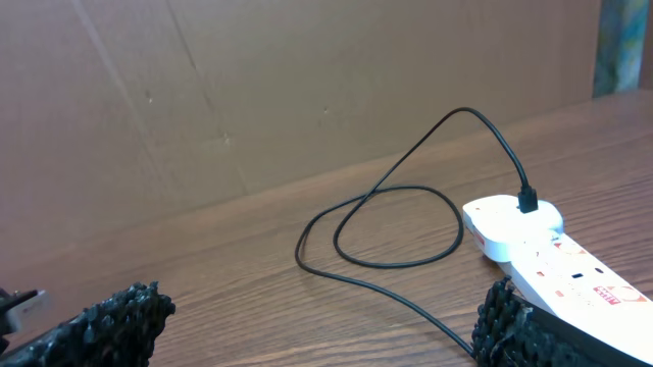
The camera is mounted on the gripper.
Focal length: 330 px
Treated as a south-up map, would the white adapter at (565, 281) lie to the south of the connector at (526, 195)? no
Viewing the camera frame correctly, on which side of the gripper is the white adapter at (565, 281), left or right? right
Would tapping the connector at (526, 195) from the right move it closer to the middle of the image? yes
